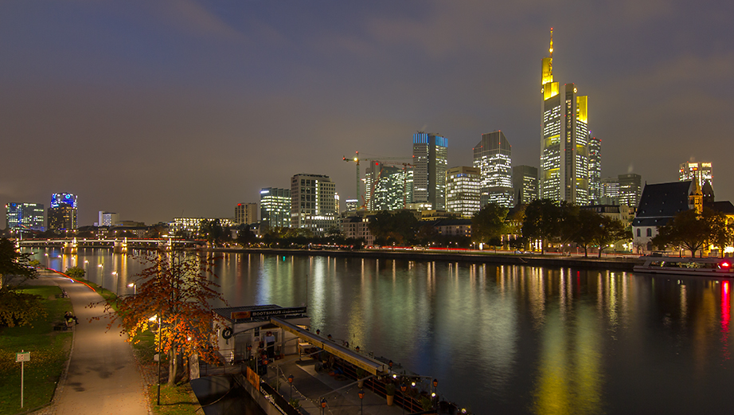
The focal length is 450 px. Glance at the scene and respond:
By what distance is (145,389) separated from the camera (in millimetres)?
16123

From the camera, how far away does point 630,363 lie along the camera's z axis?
85.0 ft

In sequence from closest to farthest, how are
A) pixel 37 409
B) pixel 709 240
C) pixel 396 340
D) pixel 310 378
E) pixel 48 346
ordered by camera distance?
pixel 37 409 < pixel 310 378 < pixel 48 346 < pixel 396 340 < pixel 709 240

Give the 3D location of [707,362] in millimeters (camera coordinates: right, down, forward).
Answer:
(19639, 8935, 26124)

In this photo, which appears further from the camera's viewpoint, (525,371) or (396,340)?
(396,340)

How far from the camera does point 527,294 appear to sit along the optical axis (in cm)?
5204

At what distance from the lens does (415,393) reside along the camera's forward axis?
51.5 feet

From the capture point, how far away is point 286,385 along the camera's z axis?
56.5 ft

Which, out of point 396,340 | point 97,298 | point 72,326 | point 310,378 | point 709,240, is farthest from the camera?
point 709,240

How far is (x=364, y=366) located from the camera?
575 inches

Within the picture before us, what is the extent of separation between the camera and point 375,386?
654 inches

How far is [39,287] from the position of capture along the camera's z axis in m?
43.7

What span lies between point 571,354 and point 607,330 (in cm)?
857

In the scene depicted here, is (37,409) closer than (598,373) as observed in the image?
Yes

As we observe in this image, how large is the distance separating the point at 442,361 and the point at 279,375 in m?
11.7

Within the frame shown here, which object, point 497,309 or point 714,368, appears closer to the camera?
point 714,368

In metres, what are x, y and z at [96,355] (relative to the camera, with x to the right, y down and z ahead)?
(-12.28, 6.74, 20.16)

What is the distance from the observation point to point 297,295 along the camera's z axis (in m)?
52.0

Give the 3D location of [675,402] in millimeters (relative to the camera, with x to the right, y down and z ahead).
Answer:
(13932, 8827, 20416)

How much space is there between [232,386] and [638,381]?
65.5 feet

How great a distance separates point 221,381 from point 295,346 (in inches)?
137

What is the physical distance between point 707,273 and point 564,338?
5010cm

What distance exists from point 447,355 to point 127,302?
1826cm
